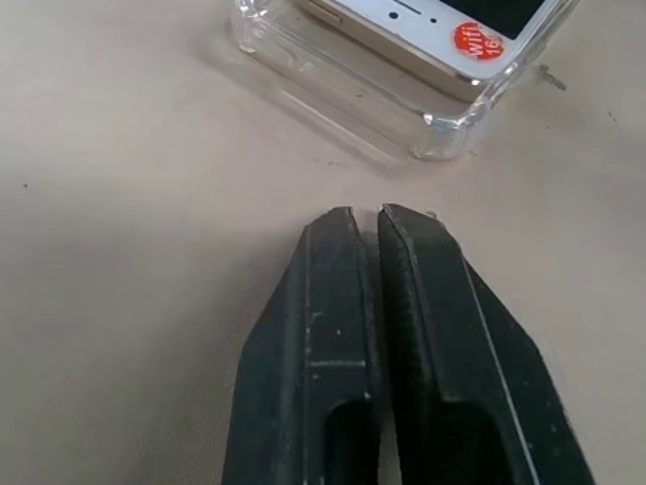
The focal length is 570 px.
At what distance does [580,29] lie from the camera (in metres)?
0.132

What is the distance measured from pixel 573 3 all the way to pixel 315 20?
6.6 centimetres

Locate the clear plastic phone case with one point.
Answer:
(289,59)

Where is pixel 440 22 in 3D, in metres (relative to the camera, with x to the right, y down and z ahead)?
(0.024, -0.046, 0.115)

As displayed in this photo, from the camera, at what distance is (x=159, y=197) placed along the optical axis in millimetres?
111

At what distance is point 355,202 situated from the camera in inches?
4.80

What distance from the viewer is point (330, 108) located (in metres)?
0.116

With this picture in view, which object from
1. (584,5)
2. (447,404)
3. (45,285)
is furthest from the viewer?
(584,5)

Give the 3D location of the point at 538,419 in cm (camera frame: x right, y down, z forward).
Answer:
(2.3, 1.8, 6.1)

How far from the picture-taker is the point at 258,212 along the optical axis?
0.379 ft

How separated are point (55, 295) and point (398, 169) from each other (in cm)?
7.1

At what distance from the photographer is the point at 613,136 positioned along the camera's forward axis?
0.453ft

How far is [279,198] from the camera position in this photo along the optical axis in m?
0.118

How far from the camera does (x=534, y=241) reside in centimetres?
12.1

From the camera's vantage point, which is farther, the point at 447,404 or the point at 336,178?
the point at 336,178

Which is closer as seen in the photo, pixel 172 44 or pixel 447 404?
pixel 447 404

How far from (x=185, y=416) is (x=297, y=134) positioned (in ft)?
0.197

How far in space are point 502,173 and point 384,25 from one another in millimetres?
44
